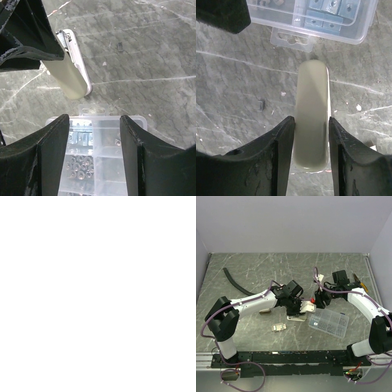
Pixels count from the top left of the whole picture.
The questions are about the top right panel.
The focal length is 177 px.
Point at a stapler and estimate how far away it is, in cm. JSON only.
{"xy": [311, 89], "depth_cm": 16.4}
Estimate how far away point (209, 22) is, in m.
0.07
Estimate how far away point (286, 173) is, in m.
0.11
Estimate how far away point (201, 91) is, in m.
0.23
